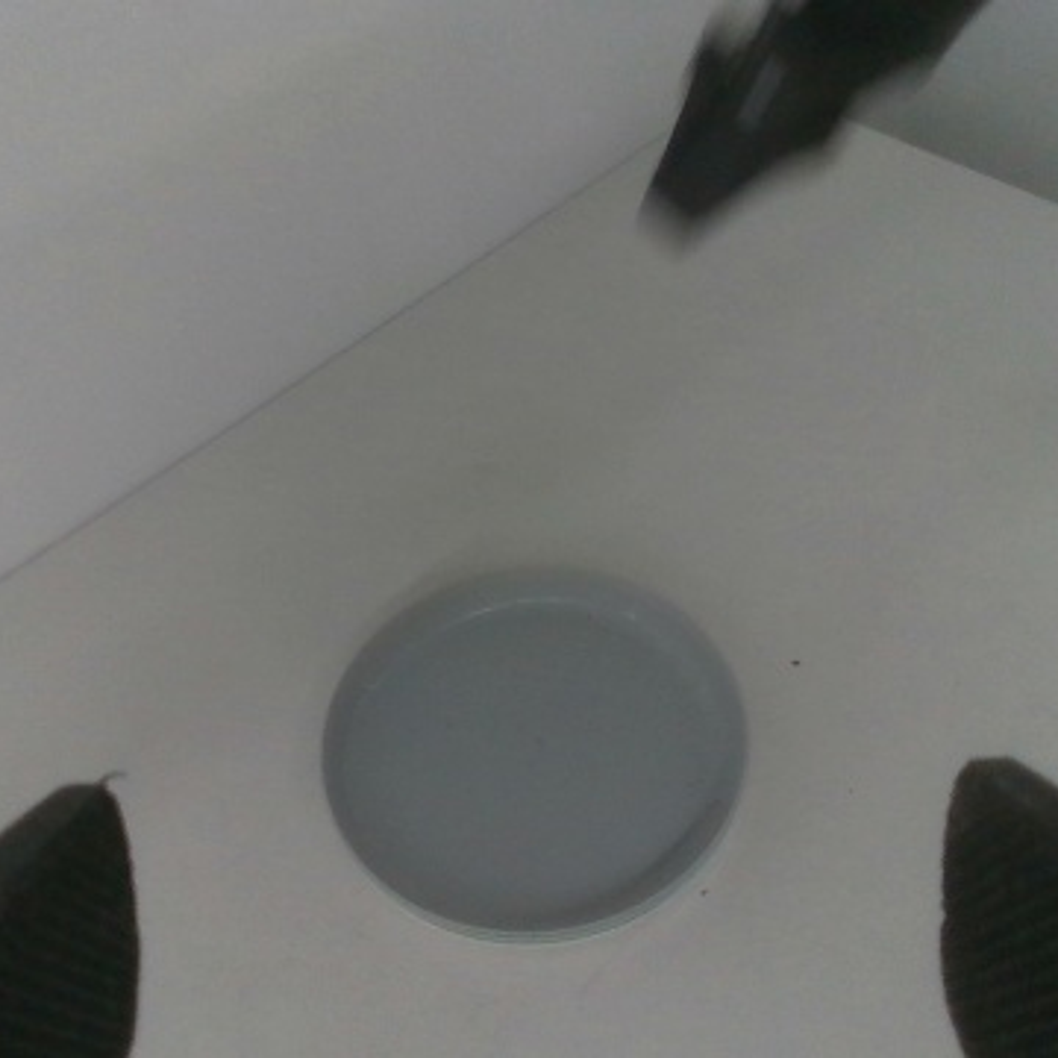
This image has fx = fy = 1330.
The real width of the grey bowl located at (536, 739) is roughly 18.8 cm.
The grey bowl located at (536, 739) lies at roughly 60.7 cm from the camera.
